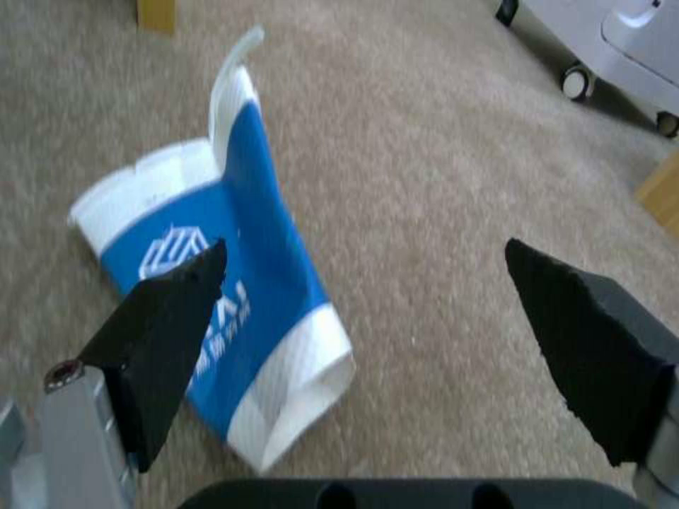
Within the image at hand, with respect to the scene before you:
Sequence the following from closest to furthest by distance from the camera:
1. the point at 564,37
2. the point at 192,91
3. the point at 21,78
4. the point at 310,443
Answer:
the point at 310,443, the point at 21,78, the point at 192,91, the point at 564,37

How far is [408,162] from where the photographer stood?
312 millimetres

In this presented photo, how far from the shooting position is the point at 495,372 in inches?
8.58

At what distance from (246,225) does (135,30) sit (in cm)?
19.0

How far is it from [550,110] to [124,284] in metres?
0.692

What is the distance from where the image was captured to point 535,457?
0.193m

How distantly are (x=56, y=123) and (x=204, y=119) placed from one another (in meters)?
0.078

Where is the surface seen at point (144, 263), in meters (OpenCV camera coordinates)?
(-0.079, 0.003, 0.138)

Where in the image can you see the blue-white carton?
(233,297)

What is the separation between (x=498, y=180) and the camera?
37.1cm

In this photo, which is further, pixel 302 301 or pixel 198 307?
pixel 302 301

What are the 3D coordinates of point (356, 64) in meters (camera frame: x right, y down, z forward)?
(0.017, -0.156, 0.377)

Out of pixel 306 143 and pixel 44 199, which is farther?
pixel 306 143

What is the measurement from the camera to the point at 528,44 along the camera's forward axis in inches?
33.03

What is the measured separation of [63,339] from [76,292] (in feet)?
0.056

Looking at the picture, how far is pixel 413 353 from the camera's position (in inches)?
7.87

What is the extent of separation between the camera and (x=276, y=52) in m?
0.318

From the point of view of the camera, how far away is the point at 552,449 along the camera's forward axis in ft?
0.662
